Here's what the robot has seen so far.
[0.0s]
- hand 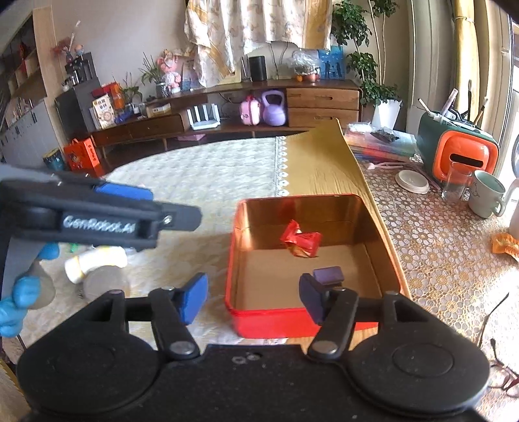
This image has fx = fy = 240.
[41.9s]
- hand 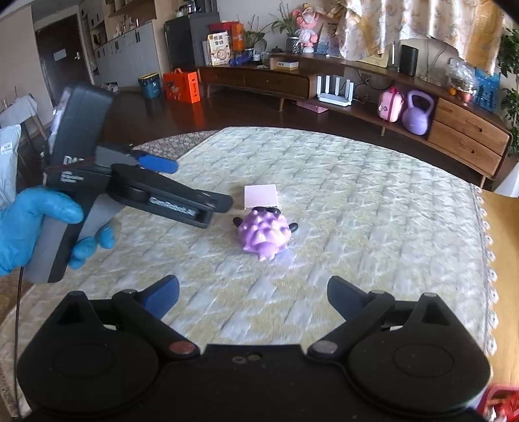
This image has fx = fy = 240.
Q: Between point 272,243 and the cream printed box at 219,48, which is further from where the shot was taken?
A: The cream printed box at 219,48
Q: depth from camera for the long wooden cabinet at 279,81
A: 154.9 cm
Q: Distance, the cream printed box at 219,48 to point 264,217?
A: 220.4 cm
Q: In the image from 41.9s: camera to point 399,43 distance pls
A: 101.0 cm
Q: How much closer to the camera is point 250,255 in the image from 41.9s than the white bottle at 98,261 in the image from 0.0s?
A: 6.3 cm
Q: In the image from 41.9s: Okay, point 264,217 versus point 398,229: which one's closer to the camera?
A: Point 264,217
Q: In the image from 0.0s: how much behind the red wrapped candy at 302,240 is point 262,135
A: 152.4 cm
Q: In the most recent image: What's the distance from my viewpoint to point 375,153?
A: 39.0 cm
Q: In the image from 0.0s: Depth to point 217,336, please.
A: 26.0 cm
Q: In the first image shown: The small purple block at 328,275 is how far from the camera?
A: 28.4 cm
